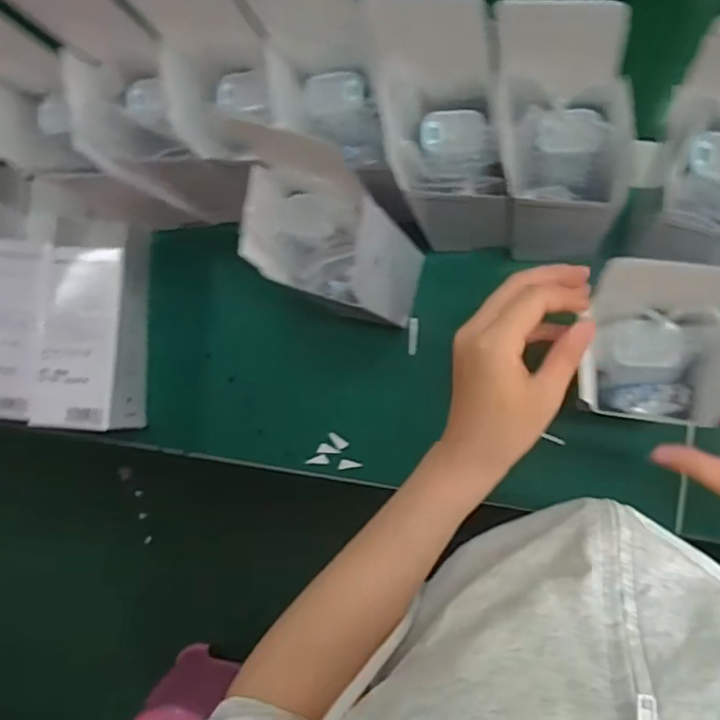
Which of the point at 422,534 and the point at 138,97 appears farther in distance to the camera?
the point at 138,97

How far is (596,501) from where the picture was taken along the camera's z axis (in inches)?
13.60

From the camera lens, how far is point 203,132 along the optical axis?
1.467 ft

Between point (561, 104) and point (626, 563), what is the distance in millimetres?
276

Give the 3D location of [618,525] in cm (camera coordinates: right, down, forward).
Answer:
(14.1, 8.9, 31.5)

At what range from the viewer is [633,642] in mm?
244

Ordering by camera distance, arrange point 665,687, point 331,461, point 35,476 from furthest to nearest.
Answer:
1. point 35,476
2. point 331,461
3. point 665,687

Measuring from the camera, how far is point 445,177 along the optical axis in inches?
16.73

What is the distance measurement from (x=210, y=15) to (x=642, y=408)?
0.396 metres

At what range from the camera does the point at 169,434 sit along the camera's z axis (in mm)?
639

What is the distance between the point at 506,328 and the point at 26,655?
6.537 ft

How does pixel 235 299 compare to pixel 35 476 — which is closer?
pixel 235 299

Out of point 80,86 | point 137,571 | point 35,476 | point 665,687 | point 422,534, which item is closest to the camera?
point 665,687

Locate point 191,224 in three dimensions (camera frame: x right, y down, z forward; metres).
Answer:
(-0.162, -0.134, 0.638)

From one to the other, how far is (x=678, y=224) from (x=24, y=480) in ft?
5.800

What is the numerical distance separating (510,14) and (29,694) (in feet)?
6.809

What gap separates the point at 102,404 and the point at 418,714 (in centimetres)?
44.4

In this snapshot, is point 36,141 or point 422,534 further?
point 36,141

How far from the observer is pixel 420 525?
1.137ft

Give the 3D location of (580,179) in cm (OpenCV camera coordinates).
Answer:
(15.7, -12.8, 42.1)

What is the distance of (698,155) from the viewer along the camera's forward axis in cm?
36.2

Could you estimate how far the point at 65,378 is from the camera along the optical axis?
592 millimetres

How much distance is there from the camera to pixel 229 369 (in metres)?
0.634
